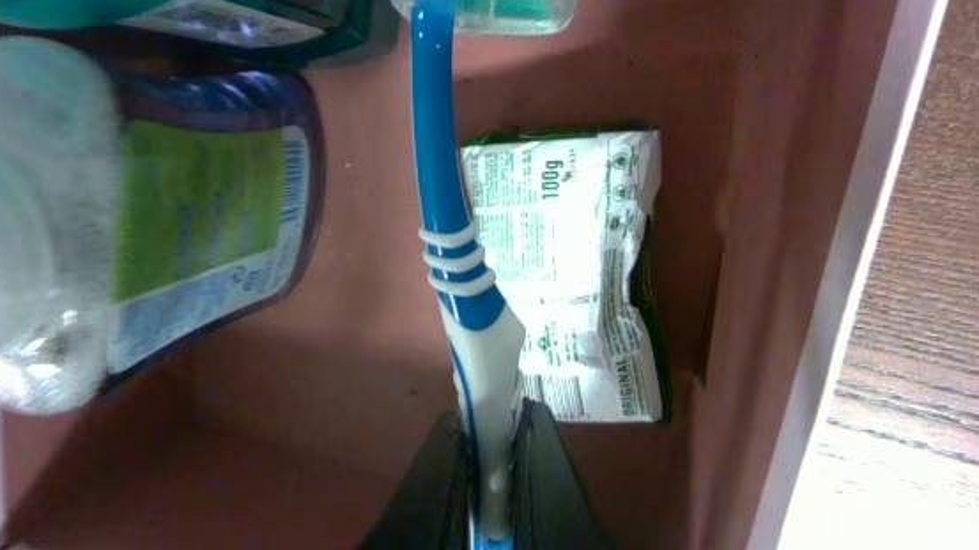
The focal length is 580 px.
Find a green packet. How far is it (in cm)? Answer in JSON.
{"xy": [563, 186], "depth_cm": 15.7}
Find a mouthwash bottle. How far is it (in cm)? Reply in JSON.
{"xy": [114, 190], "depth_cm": 11.7}
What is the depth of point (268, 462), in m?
0.224
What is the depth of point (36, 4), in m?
0.099
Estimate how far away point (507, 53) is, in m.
0.186
